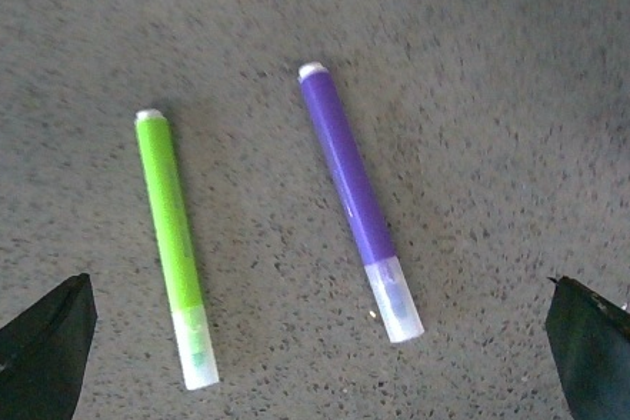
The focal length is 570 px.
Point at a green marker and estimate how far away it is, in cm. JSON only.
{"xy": [155, 136], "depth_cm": 27.4}
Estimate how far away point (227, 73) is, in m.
0.288
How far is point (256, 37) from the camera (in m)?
0.289
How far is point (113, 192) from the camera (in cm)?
28.4
